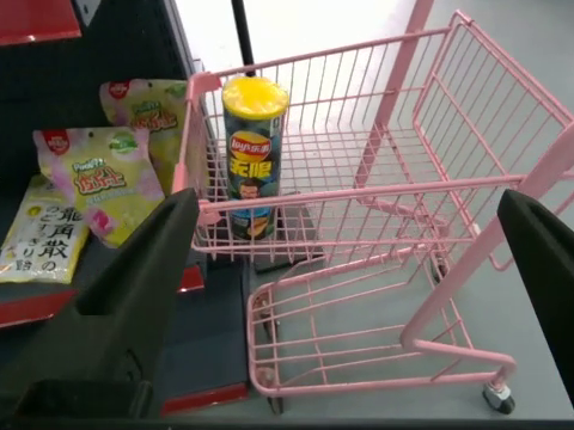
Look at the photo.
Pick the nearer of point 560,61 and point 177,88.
Point 177,88
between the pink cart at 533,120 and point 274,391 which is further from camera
The pink cart at 533,120
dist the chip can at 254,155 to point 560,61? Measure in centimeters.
Roughly 239.0 centimeters
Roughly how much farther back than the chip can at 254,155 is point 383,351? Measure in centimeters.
Roughly 62.9 centimeters
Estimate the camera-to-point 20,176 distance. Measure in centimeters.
Roughly 81.2 centimeters
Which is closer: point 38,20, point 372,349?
Point 38,20
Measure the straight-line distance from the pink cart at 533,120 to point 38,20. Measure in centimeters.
Roughly 189.9 centimeters
